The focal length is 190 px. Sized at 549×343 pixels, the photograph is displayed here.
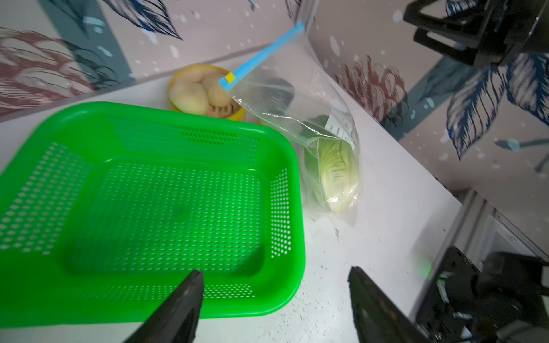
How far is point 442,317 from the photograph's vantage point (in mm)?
349

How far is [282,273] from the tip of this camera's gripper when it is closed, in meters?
0.199

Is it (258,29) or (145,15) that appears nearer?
(145,15)

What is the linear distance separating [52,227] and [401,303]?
580 millimetres

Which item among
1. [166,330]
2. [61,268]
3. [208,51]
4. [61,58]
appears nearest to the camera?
[166,330]

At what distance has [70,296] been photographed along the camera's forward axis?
21.7cm

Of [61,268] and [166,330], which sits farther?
[61,268]

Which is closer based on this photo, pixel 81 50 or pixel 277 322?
pixel 277 322

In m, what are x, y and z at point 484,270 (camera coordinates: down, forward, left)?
(0.154, 0.308, -0.339)

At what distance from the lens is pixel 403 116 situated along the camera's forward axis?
0.607 m

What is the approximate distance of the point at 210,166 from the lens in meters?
0.390

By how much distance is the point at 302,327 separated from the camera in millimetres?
307

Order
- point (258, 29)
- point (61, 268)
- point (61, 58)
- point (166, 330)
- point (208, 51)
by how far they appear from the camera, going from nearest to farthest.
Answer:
point (166, 330)
point (61, 268)
point (61, 58)
point (208, 51)
point (258, 29)

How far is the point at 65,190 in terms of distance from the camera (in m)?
0.288

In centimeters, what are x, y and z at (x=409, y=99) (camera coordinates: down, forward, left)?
(-19.1, 57.5, -40.5)

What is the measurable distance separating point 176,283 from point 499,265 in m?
0.499

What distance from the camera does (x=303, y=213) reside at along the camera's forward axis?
0.397m

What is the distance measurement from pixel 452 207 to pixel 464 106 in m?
0.244

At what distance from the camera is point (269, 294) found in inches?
9.90

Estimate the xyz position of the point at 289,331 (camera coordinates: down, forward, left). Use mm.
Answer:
(240, 301, -26)

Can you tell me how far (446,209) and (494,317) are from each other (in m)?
0.266

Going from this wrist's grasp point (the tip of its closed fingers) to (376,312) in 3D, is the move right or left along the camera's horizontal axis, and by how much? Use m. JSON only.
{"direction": "right", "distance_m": 0.038}

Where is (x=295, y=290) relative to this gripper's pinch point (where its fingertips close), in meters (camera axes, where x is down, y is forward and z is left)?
(0.094, 0.147, -0.028)

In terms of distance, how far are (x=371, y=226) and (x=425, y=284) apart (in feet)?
0.462

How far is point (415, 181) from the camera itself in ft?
1.688

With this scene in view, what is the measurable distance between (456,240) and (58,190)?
2.546 ft

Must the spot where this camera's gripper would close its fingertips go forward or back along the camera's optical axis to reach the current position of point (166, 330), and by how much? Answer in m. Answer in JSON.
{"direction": "back", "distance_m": 0.031}
